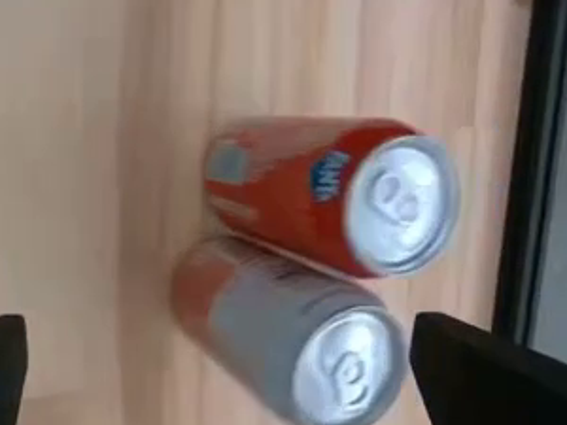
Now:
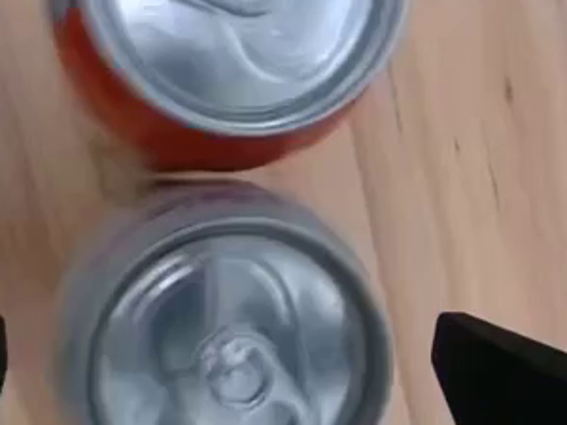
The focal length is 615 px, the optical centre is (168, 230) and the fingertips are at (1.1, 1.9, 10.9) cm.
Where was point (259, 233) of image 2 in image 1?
[370, 312]
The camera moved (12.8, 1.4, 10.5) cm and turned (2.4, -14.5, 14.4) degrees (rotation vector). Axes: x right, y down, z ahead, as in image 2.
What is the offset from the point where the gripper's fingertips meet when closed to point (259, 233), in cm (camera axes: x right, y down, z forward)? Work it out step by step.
In image 1: (370, 312)
Lens distortion: small
Without the rotation = (370, 312) rotated by (-2.4, 14.5, -14.4) degrees = (583, 269)
Disparity in x = 583 − 259 = 324 px
Pixels from centre = 583 − 168 = 415 px
Depth = (focal length × move right − pixels from centre × move ahead) ÷ disparity = (615 × 12.8 − 415 × 10.5) ÷ 324 = (7872 − 4357.5) ÷ 324 = 3514.5 ÷ 324 = 10.8 cm
Right of the camera = (x − centre x) × depth ÷ focal length = (259 − 168) × 10.8 ÷ 615 = 1.6 cm
Down from the camera = (y − centre y) × depth ÷ focal length = (233 − 230) × 10.8 ÷ 615 = 0.1 cm
From the fingertips = (right, down, depth) − fingertips = (1.6, 0.1, 10.8) − (1.1, 1.9, 10.9) = (0.5, -1.8, -0.1) cm
Between the fingers? maybe
